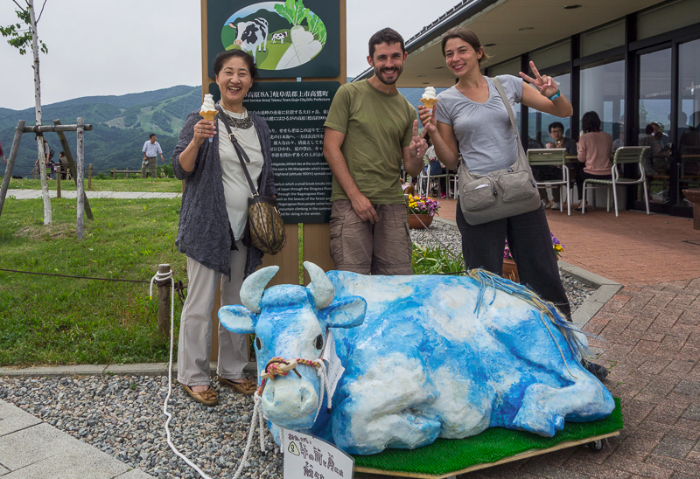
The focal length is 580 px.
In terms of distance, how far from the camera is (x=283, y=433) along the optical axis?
2.68m

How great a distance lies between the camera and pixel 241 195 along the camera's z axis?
3.62 m

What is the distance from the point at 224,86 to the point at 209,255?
1.05 meters

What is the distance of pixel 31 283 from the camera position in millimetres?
6484

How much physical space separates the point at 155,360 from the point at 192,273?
1.23 m

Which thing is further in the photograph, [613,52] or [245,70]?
[613,52]

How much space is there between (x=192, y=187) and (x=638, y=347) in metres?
3.60

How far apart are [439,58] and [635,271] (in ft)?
33.4

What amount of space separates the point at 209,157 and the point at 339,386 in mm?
1651

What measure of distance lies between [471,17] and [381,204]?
8315mm

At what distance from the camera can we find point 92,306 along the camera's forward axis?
5734mm

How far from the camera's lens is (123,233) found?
32.1 feet

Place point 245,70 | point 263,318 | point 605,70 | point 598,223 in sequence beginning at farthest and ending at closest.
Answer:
point 605,70 > point 598,223 > point 245,70 > point 263,318

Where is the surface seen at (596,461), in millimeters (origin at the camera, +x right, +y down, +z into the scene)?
(1242, 1123, 2906)

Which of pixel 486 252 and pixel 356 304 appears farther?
pixel 486 252

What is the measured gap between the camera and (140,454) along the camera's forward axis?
123 inches

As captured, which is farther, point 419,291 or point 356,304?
point 419,291

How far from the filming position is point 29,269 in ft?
23.7

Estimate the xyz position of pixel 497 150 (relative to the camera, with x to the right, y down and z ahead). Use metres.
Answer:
(0.91, -0.55, 3.55)

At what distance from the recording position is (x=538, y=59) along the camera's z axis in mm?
14609

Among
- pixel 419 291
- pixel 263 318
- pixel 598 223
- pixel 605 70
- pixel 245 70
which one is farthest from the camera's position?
pixel 605 70

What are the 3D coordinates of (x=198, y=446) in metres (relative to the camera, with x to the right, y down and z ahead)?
(-0.85, 1.16, 3.23)

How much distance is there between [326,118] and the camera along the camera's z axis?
3926mm
